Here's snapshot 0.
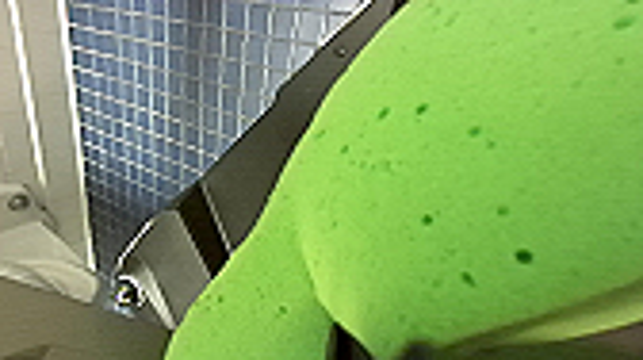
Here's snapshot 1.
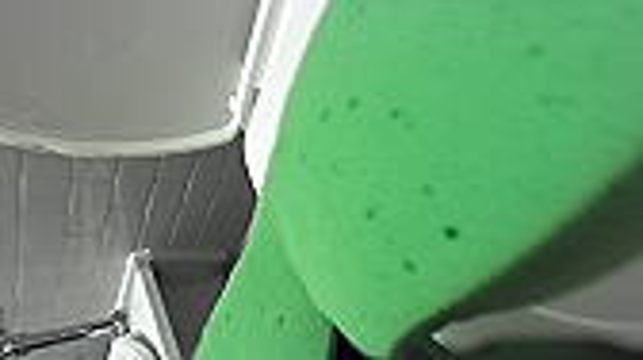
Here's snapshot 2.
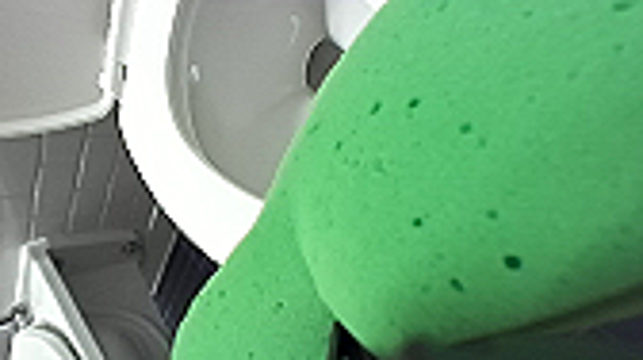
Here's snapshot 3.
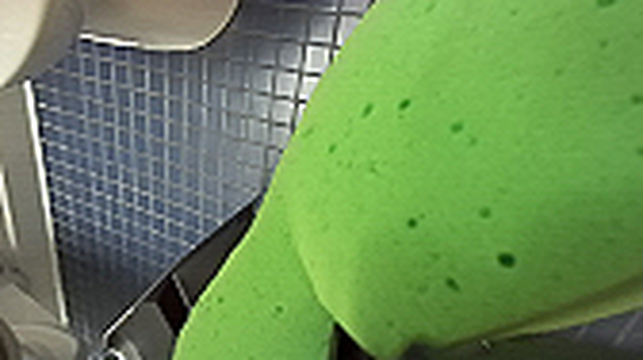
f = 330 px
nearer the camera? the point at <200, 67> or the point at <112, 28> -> That would be the point at <112, 28>.
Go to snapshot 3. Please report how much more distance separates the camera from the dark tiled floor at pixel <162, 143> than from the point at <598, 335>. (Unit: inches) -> Something like 10.7 in.
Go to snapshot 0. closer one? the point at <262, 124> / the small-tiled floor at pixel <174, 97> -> That's the point at <262, 124>.
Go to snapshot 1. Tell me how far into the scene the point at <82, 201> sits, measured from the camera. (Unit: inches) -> 27.9 in or so.
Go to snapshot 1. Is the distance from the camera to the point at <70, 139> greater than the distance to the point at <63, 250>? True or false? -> False
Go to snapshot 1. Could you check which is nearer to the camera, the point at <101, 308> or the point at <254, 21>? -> I'd say the point at <254, 21>.
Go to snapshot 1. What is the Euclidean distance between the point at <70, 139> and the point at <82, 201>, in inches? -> It comes to 17.1 in.
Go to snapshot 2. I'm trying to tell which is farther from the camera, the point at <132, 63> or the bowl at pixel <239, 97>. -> The farther one is the bowl at pixel <239, 97>.
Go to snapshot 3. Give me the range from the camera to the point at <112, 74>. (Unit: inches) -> 30.8 in, roughly.
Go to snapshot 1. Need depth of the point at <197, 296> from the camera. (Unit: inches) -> 39.8 in or so.
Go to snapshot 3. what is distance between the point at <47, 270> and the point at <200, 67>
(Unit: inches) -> Around 37.3 in.
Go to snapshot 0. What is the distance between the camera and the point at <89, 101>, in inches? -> Roughly 35.5 in from the viewpoint.
